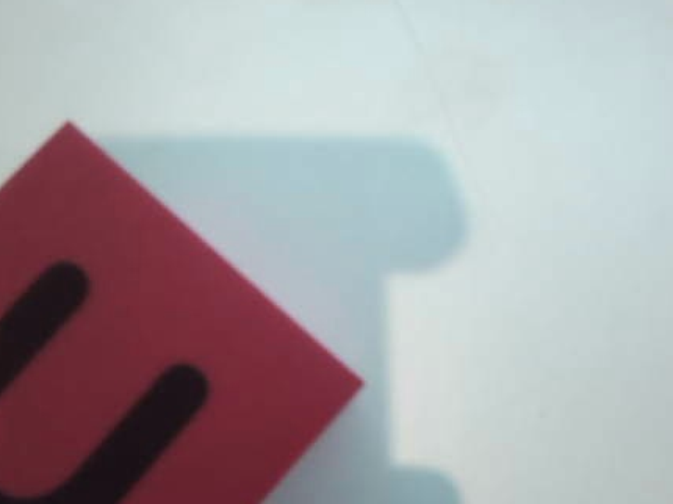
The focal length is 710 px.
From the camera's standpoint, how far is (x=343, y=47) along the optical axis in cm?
14.1

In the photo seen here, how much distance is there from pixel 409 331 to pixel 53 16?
0.299 feet

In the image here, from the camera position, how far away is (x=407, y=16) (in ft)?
0.467

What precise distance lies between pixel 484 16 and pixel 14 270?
0.100 metres

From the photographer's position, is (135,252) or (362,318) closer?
(135,252)

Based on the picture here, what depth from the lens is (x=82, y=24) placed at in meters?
0.139

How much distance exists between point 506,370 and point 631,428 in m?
0.026

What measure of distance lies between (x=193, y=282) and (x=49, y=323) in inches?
0.77

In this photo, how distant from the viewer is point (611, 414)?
0.134 metres

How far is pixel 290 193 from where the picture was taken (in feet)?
0.448

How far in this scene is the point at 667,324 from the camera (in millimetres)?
137

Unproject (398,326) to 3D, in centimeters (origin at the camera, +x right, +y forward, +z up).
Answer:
(1.2, 13.4, -1.4)

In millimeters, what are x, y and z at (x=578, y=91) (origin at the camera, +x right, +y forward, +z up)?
(47, 142, 31)

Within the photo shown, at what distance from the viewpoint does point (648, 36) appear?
0.144 m

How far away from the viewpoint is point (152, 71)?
0.138 m

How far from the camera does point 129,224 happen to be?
3.73 inches

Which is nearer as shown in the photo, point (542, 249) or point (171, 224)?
point (171, 224)

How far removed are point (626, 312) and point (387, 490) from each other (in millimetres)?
57

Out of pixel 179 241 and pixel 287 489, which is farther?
pixel 287 489

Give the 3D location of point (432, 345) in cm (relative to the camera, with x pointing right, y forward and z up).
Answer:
(1.8, 13.4, -1.8)
